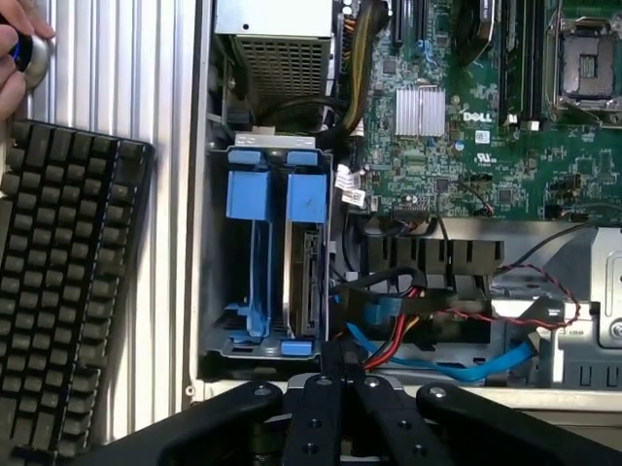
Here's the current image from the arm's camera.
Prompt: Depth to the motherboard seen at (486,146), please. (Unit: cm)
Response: 35 cm

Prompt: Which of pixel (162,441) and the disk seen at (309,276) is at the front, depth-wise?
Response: Pixel (162,441)

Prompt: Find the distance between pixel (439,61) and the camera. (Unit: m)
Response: 0.35 m

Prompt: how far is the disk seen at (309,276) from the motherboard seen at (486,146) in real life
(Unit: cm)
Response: 23 cm

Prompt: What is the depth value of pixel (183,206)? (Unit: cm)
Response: 37 cm

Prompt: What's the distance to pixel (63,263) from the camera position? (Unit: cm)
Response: 34 cm

